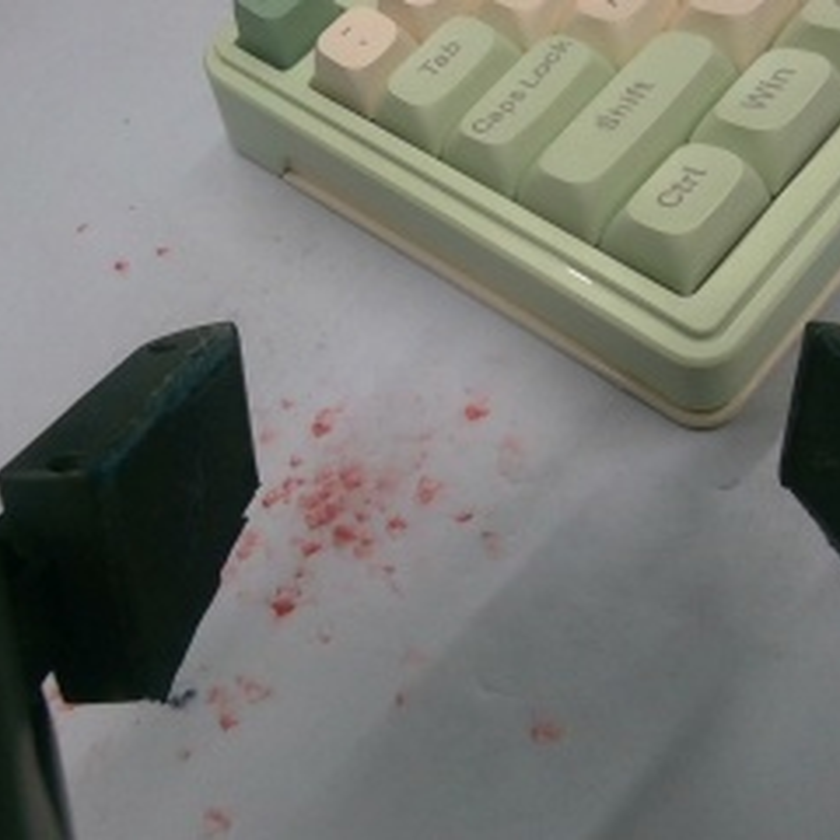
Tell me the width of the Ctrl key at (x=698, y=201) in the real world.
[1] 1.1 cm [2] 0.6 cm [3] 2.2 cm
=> 3
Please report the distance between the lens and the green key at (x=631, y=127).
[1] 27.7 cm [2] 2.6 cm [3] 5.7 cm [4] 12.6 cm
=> 4
